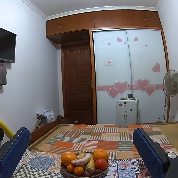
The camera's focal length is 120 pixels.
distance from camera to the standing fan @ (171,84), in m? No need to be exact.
I'd say 1.61 m.
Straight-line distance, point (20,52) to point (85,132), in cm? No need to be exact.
Estimated: 157 cm.
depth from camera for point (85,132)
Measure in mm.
Estimated at 1326 mm.
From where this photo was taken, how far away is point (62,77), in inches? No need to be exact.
Roughly 125 in.
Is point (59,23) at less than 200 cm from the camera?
no
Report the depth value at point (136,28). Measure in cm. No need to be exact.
The depth is 217 cm.
